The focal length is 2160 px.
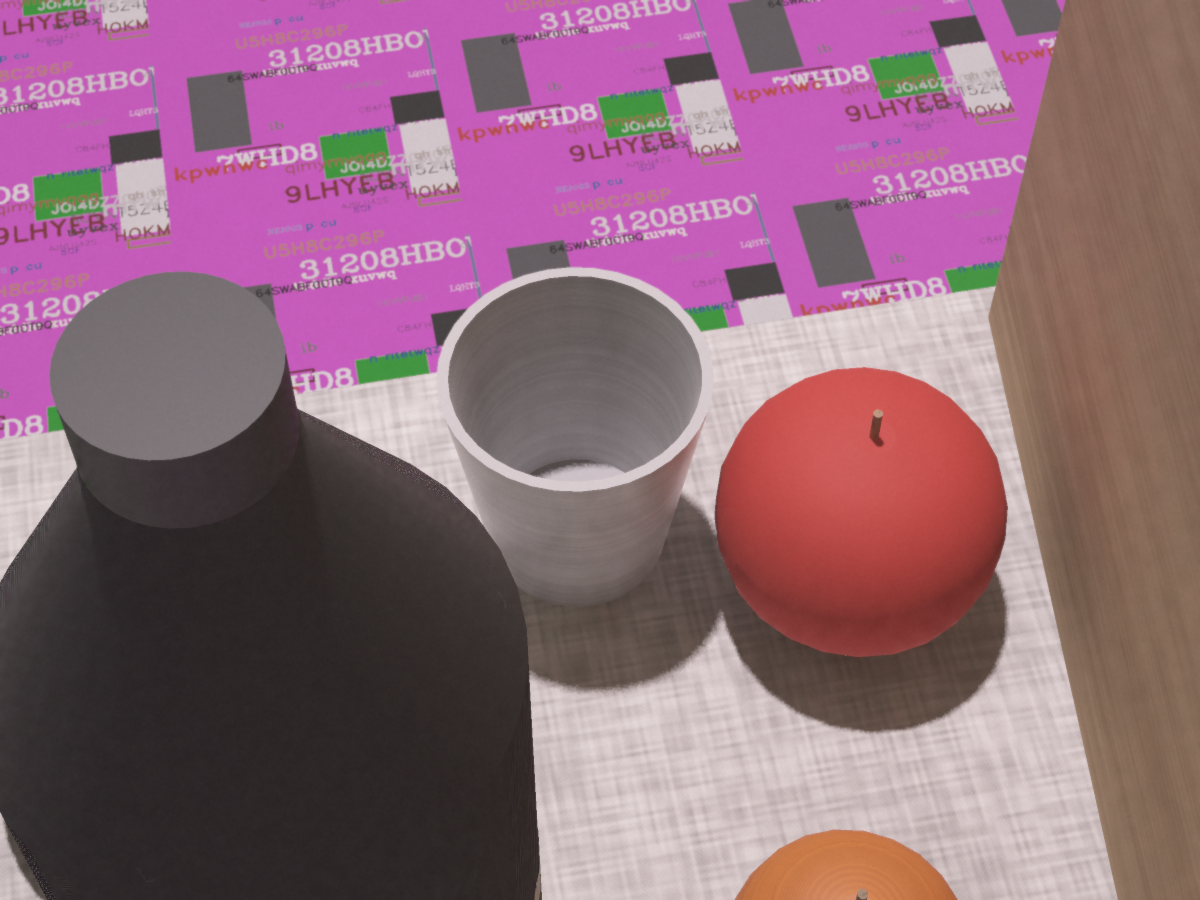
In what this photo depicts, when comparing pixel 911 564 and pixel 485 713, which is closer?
pixel 485 713

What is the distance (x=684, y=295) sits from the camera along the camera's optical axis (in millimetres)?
1458

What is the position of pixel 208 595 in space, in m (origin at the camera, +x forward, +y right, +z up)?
(0.291, -0.053, -0.020)

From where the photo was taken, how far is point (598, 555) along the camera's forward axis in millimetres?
584

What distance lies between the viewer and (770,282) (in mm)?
1465

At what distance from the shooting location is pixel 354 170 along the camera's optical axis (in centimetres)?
152.1

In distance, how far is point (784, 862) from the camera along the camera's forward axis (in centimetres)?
52.1

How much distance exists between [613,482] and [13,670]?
24.7cm

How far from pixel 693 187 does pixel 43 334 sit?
454 millimetres

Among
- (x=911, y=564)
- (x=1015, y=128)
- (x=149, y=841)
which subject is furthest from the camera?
(x=1015, y=128)

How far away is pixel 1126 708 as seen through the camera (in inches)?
21.50

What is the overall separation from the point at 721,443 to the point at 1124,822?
166 mm

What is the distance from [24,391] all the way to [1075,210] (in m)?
0.98

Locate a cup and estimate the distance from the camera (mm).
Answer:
(576, 416), 625 mm

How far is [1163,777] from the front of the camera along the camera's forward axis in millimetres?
518

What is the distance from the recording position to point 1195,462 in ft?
1.57

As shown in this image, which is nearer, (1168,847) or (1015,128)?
(1168,847)

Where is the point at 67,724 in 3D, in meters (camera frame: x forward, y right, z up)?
(0.309, -0.076, -0.039)
